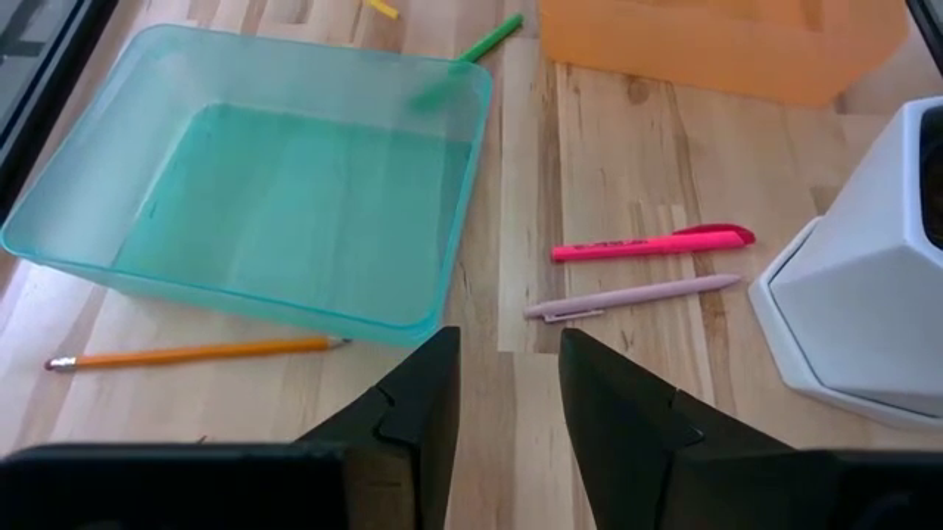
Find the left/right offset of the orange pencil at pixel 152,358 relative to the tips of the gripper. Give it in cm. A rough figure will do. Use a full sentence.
Lining my fingers up with the orange pencil at pixel 152,358 takes a sideways move of 22 cm to the left.
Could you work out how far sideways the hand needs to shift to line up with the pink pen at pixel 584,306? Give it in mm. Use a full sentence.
The lateral move that lines the hand up with the pink pen at pixel 584,306 is 60 mm to the right.
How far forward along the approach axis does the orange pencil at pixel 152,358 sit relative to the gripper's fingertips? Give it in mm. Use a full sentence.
Measured along the approach axis, the fingertips are short of the orange pencil at pixel 152,358 by 166 mm.
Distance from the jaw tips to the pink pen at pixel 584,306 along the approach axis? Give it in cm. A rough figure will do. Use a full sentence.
Measured along the approach axis, the fingertips are short of the pink pen at pixel 584,306 by 19 cm.
